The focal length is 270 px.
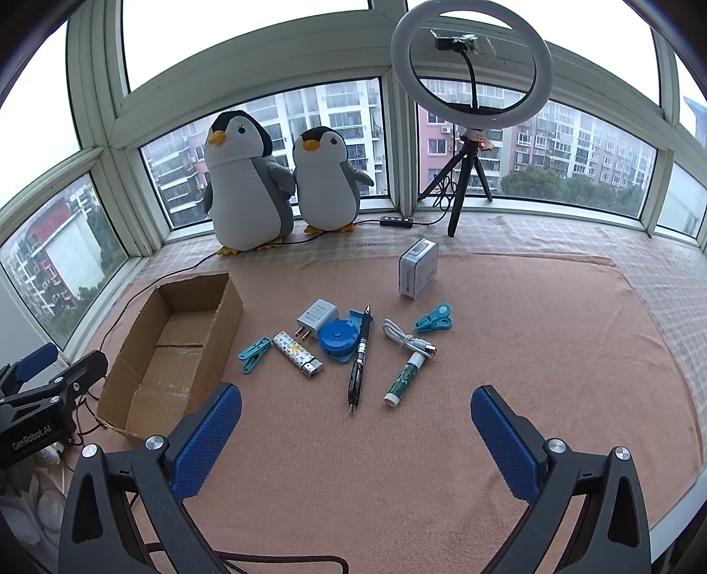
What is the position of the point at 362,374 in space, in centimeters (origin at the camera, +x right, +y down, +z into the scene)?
(0.9, 7.7, 30.6)

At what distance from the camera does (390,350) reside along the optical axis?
0.334 metres

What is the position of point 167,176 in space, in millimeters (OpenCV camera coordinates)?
(-507, -352, 550)

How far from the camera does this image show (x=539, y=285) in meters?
0.383

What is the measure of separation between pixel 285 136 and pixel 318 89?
132mm

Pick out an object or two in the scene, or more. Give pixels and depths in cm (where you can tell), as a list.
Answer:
- white box (417, 269): 35.3 cm
- teal clip (255, 354): 33.7 cm
- empty cardboard box (132, 348): 31.6 cm
- blue tape measure (338, 340): 33.0 cm
- white cable (407, 339)
- black pen (360, 357): 31.5 cm

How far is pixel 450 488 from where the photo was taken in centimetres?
20.9

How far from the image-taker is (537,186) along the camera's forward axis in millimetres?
552

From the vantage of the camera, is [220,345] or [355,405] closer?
[355,405]

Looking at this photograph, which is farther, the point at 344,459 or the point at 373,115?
the point at 373,115

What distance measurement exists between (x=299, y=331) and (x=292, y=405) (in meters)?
0.102

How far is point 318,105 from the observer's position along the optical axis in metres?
0.455

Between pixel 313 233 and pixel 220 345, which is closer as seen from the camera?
pixel 220 345

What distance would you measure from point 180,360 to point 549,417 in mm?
500

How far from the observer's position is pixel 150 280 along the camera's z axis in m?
0.532

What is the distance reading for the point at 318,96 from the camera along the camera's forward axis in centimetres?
44.0

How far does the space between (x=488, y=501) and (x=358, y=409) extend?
174mm

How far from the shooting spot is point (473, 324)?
13.64 inches
